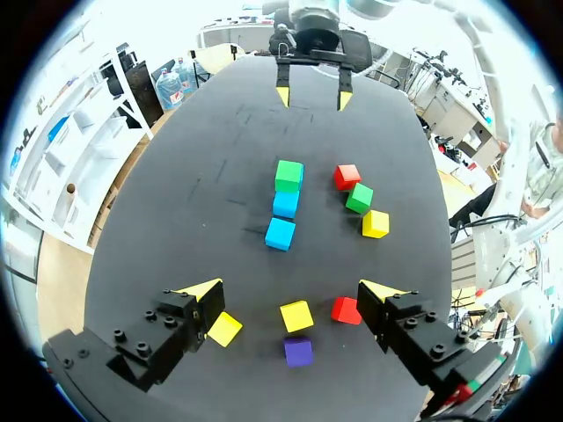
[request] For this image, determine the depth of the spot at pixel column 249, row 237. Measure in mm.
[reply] 248 millimeters
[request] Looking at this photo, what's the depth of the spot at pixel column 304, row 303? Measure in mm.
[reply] 193 millimeters
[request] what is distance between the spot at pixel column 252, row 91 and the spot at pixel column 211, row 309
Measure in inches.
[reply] 19 inches
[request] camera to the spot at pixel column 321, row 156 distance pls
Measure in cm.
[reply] 32 centimeters
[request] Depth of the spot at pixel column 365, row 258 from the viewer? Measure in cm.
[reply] 25 centimeters
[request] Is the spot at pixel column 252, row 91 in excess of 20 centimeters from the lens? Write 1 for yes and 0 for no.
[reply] 1
